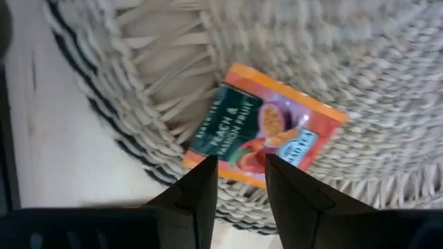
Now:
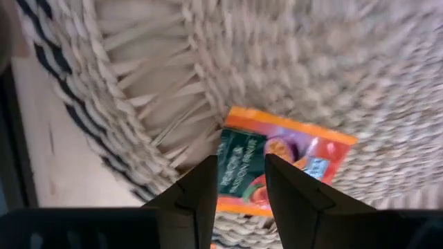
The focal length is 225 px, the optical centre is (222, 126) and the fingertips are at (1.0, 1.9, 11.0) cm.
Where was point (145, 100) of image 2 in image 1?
[143, 42]
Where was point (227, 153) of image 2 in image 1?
[221, 111]
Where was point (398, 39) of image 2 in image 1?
[408, 18]
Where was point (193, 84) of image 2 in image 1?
[196, 34]
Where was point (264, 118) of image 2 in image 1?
[262, 81]
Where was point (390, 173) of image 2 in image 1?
[370, 156]
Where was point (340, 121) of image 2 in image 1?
[335, 97]
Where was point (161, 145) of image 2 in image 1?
[154, 95]
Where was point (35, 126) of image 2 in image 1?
[15, 53]
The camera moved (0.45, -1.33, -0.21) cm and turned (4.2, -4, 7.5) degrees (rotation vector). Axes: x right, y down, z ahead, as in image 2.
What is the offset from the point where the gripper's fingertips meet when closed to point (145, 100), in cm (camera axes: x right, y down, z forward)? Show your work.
Match in image 1: (143, 42)
Lens distortion: small
Without the rotation = (143, 42) rotated by (-4.2, 4, -7.5) degrees = (153, 71)
Disparity in y = 71 - 100 = -29 px
Pixels from centre = 71 - 126 = -55 px
Depth = (focal length × move down - pixels from centre × move ahead) / disparity = (225 × (-1.33) - (-55) × (-0.21)) / (-29) = (-299.25 - 11.55) / (-29) = -310.8 / (-29) = 10.7 cm
Right of the camera = (x - centre x) × depth / focal length = (145 - 222) × 10.7 / 225 = -3.7 cm
Down from the camera = (y - centre y) × depth / focal length = (100 - 126) × 10.7 / 225 = -1.2 cm
Offset = (right, down, depth) - fingertips = (-3.7, -1.2, 10.7) - (1.0, 1.9, 11.0) = (-4.7, -3.1, -0.3) cm
Between the fingers? no
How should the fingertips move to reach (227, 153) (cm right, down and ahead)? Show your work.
Match in image 1: (221, 111)
Lens distortion: small
Without the rotation = (221, 111) rotated by (-4.2, 4, -7.5) degrees = (236, 127)
Disparity in y = 127 - 153 = -26 px
Pixels from centre = 127 - 126 = 1 px
Depth = (focal length × move down - pixels from centre × move ahead) / disparity = (225 × (-1.33) - 1 × (-0.21)) / (-26) = (-299.25 - (-0.21)) / (-26) = -299.04 / (-26) = 11.5 cm
Right of the camera = (x - centre x) × depth / focal length = (227 - 222) × 11.5 / 225 = 0.3 cm
Down from the camera = (y - centre y) × depth / focal length = (153 - 126) × 11.5 / 225 = 1.4 cm
Offset = (right, down, depth) - fingertips = (0.3, 1.4, 11.5) - (1.0, 1.9, 11.0) = (-0.7, -0.5, 0.5) cm
Between the fingers? maybe
